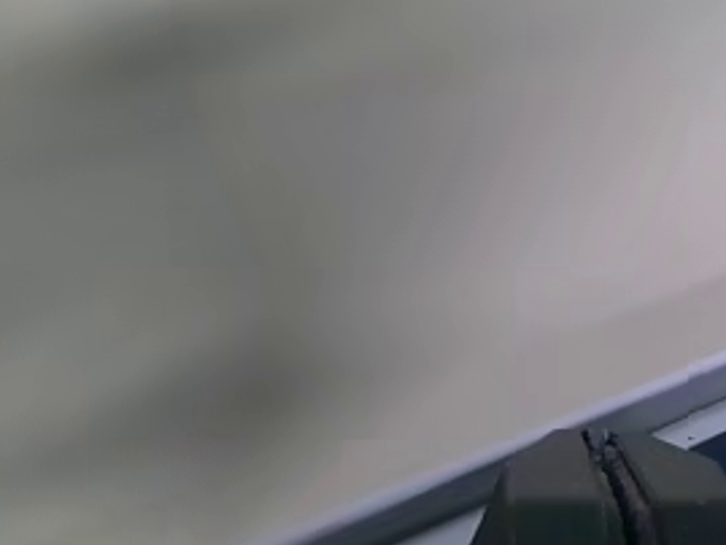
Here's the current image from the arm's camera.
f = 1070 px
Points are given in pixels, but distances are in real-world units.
d(pixel (473, 179), pixel (476, 66)) - 25 millimeters.
pixel (476, 66) observed depth - 176 millimeters.
pixel (165, 327) depth (from camera) - 142 millimeters.
viewer distance to pixel (619, 414) - 117 millimeters.
